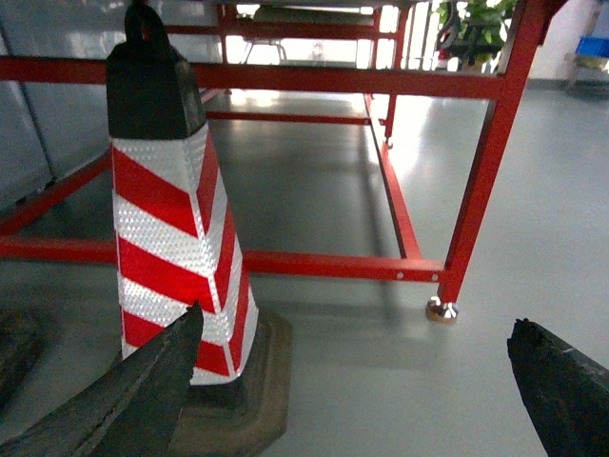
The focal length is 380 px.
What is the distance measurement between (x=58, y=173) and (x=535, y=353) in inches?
63.43

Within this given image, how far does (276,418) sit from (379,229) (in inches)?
29.32

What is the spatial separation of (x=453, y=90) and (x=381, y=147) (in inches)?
35.85

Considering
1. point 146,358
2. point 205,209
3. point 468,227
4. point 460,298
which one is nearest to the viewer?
point 146,358

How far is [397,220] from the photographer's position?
106.0 centimetres

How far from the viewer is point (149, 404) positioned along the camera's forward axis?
0.249 ft

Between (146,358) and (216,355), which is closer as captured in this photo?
(146,358)

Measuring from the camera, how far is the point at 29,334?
77.7 cm

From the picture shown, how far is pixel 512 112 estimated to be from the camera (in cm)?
66.5

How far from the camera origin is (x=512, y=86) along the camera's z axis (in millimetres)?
644

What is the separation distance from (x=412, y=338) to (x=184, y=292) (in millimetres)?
549

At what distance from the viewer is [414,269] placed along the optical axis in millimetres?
868

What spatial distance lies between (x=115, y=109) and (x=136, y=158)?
6.2cm

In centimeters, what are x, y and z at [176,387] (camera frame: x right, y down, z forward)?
(-3.3, 3.7, 9.3)

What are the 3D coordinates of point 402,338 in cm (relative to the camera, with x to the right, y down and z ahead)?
(20.9, 23.7, 88.1)

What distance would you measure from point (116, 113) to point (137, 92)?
0.038 metres

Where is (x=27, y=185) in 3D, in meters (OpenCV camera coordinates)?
(-0.923, -0.165, 1.232)

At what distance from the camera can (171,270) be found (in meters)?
0.552

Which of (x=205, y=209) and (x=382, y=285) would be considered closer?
(x=205, y=209)

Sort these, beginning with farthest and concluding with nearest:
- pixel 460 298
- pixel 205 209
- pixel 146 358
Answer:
pixel 460 298 → pixel 205 209 → pixel 146 358

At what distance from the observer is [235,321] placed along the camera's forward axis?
64.6 cm

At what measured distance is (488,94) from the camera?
65.0 cm

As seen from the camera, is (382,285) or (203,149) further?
(382,285)
